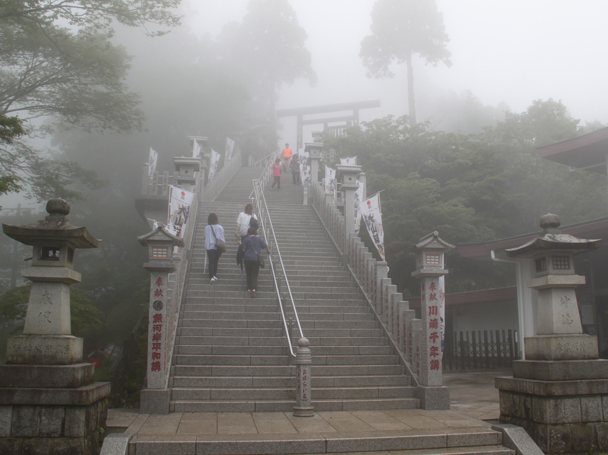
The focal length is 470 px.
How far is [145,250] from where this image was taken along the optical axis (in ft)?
83.5

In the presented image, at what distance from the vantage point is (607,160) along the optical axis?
1392 cm

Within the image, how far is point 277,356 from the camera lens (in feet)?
25.5

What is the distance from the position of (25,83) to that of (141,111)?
12.5ft

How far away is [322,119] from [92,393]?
120 feet

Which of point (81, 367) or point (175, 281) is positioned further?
point (175, 281)

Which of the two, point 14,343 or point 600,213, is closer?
point 14,343

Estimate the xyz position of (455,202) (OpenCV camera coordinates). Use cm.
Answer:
(586, -96, 1823)

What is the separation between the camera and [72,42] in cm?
1547

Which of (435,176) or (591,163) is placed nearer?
(591,163)

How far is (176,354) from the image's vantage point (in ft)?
25.2

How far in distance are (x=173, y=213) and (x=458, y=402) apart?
6860 millimetres

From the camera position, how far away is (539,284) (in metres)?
5.80

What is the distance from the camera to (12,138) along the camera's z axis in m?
9.93

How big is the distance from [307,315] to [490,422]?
3929 millimetres

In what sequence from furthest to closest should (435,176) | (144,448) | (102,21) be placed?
1. (102,21)
2. (435,176)
3. (144,448)

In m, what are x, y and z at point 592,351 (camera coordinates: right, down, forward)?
(3.37, 1.46, 5.48)

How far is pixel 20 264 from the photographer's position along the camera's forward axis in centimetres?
2515

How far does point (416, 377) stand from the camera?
729cm

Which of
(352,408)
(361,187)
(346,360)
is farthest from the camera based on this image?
(361,187)

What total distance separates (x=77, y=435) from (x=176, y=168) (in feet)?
30.6

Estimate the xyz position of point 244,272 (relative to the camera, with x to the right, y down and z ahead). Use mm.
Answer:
(-1355, 1023, 10783)

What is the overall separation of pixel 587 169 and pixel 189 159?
1233 cm
